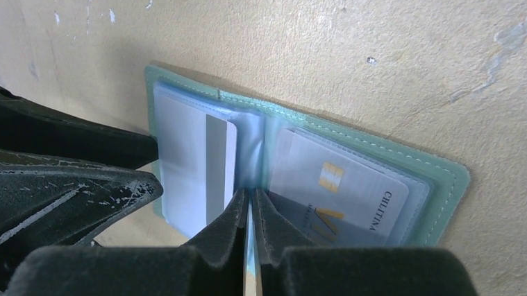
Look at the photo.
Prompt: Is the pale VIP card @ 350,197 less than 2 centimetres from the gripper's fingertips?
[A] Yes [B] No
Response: [B] No

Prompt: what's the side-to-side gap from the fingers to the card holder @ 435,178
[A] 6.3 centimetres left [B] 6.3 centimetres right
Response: [B] 6.3 centimetres right

